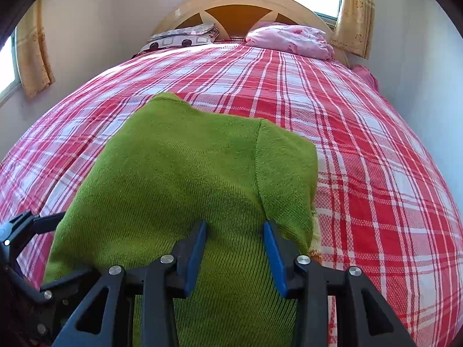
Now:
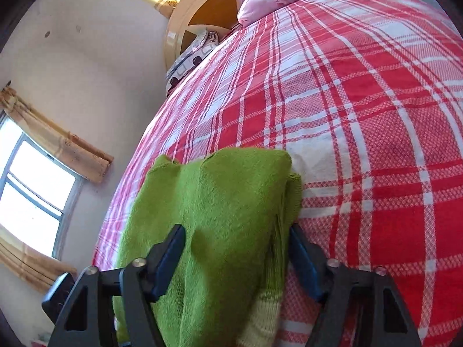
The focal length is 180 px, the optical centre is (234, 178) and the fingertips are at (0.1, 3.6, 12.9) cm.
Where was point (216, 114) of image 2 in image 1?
[226, 95]
